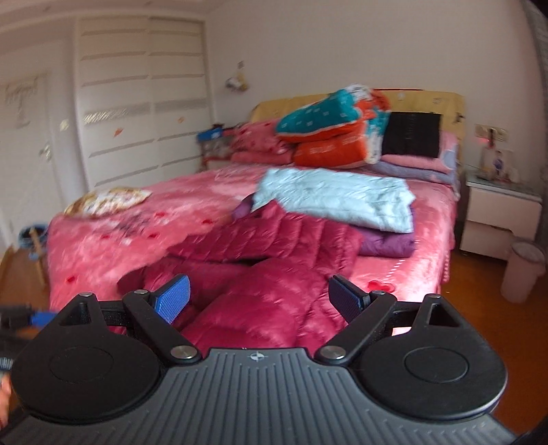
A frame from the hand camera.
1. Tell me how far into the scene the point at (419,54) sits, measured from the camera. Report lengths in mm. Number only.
1206
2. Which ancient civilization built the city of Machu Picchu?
The Inca built Machu Picchu.
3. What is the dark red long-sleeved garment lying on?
The bed
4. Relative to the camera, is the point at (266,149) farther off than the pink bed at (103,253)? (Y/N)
Y
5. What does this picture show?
A bedroom seen past a dark two-fingered gripper, with a dark red long-sleeved garment spread on a bed and folded fabrics and pillows piled behind it.
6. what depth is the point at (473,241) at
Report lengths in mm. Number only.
1072
